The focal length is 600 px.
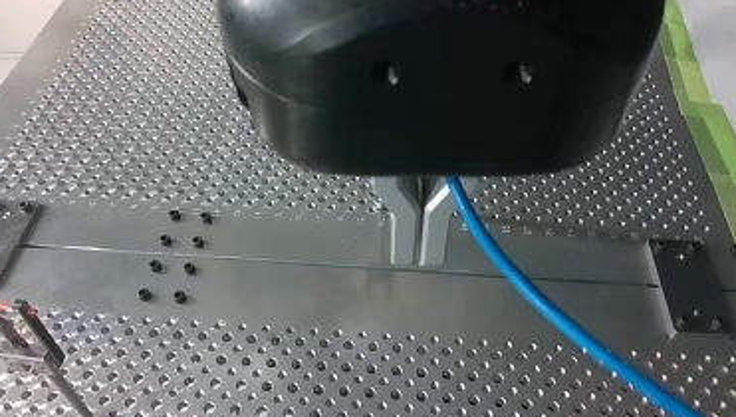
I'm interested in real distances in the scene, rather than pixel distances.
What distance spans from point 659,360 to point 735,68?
453 millimetres

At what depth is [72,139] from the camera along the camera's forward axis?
2.123 ft

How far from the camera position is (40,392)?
0.46 meters

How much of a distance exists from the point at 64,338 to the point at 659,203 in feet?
1.83

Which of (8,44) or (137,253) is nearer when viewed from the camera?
(137,253)

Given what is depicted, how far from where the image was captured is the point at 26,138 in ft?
2.12

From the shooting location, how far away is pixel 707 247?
0.56 meters

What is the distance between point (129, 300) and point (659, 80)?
638 mm

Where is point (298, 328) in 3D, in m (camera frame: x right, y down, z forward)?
(-0.058, 0.100, 0.499)

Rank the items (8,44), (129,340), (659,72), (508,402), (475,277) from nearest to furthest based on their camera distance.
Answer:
(508,402)
(129,340)
(475,277)
(659,72)
(8,44)

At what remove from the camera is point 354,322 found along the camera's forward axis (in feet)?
1.65

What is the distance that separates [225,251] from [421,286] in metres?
0.18

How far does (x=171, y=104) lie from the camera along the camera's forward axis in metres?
0.69

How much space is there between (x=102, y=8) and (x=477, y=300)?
0.64 meters

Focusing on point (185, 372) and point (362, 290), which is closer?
point (185, 372)

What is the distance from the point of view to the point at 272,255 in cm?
55.0

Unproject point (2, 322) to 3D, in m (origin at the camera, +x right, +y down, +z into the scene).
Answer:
(-0.201, 0.063, 0.334)

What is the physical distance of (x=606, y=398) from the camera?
46.2cm

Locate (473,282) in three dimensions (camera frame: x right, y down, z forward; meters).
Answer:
(0.093, 0.066, 0.531)

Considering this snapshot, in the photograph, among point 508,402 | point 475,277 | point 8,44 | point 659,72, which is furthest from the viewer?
point 8,44

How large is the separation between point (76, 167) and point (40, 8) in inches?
54.96

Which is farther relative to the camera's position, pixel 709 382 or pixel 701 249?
pixel 701 249

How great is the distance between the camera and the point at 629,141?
0.66 meters
